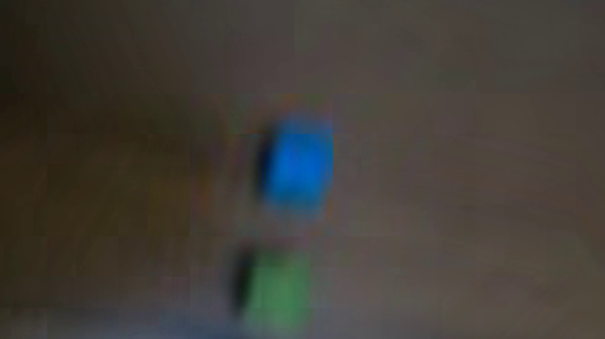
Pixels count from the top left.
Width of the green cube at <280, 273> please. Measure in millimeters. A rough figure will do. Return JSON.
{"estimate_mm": 33}
